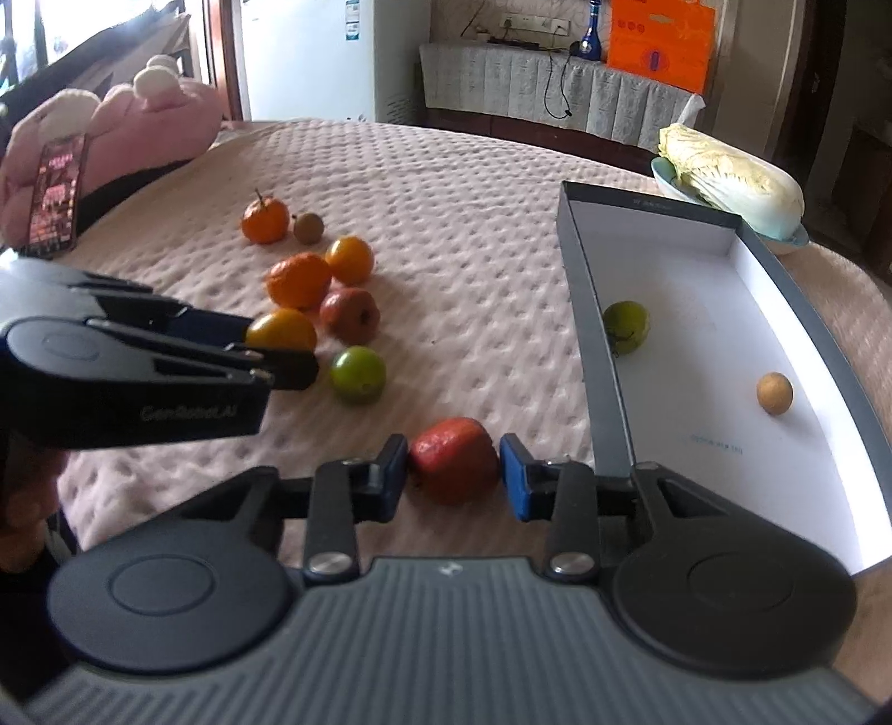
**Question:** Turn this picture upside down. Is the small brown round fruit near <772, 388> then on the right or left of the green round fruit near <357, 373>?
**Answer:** Left

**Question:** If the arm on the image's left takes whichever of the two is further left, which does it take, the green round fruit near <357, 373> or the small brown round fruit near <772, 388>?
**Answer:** The green round fruit

